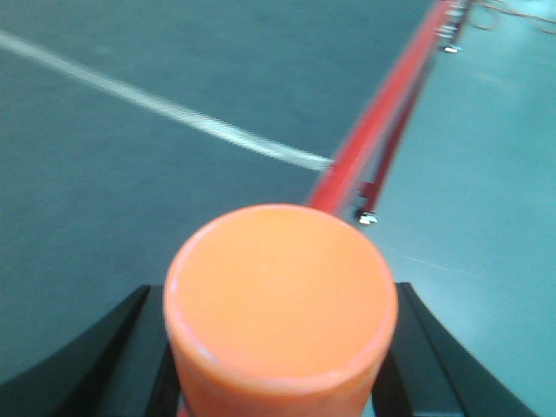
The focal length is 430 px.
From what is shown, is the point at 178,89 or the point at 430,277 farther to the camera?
the point at 430,277

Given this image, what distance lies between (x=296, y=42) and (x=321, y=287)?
0.765 m

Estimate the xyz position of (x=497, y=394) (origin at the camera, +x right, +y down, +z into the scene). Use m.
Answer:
(0.039, 0.035, 0.073)

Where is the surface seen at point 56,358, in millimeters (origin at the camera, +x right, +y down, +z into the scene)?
(-39, 31, 80)

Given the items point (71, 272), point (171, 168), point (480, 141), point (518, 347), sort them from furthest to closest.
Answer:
point (480, 141) > point (518, 347) > point (171, 168) > point (71, 272)

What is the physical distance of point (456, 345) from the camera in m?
0.089

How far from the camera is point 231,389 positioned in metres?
0.074

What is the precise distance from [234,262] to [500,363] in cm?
138.5

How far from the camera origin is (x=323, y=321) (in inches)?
3.26

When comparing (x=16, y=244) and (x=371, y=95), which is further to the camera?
(x=371, y=95)

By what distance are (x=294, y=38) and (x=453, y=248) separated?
0.964 meters

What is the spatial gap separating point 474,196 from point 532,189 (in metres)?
0.247

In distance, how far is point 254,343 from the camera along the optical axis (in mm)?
78

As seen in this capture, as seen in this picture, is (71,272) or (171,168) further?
(171,168)

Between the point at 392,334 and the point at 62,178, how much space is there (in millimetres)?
469

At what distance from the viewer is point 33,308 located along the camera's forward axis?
37.0cm

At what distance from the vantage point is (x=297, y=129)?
1.991 feet

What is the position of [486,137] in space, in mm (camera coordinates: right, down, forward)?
(908, -214, 1791)

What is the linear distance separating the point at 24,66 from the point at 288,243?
2.379 ft

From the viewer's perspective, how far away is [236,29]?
0.809 m

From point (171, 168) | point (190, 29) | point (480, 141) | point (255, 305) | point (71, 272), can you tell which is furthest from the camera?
point (480, 141)

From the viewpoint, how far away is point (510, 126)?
1.857m

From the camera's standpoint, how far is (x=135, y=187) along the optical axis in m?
0.510
